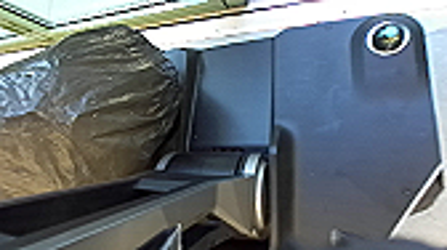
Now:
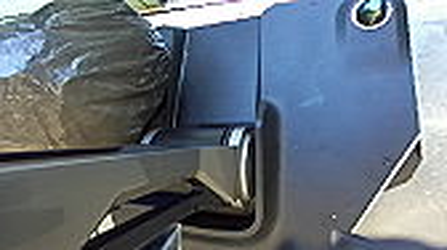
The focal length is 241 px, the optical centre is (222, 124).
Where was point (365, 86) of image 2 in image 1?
[382, 112]
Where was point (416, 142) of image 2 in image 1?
[437, 172]
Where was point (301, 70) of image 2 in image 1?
[316, 95]
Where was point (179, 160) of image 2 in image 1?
[197, 197]
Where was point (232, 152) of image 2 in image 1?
[248, 183]
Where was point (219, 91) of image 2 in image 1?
[232, 113]
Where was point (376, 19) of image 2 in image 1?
[392, 46]
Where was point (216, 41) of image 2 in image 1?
[229, 62]
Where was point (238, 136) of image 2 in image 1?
[253, 163]
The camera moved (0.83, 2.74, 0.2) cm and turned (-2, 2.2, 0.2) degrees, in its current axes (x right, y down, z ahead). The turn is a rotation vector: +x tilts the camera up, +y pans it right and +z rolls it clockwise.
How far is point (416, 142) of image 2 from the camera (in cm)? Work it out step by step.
Match in image 1: (437, 172)
Lens distortion: small
Corrected for the turn = (437, 172) rotated by (2, -2.2, -0.2) degrees = (420, 161)
Disparity in y = 161 − 142 = 19 px
Pixels from centre = 161 − 124 = 37 px
Depth = (focal length × move down − pixels from centre × move ahead) / disparity = (241 × 2.74 − 37 × 0.2) / 19 = (660.34 − 7.4) / 19 = 652.94 / 19 = 34.4 cm
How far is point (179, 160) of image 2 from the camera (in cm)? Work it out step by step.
Match in image 1: (197, 197)
Lens distortion: small
Corrected for the turn = (197, 197) rotated by (2, -2.2, -0.2) degrees = (188, 188)
Disparity in y = 188 − 160 = 28 px
Pixels from centre = 188 − 124 = 64 px
Depth = (focal length × move down − pixels from centre × move ahead) / disparity = (241 × 2.74 − 64 × 0.2) / 28 = (660.34 − 12.8) / 28 = 647.54 / 28 = 23.1 cm
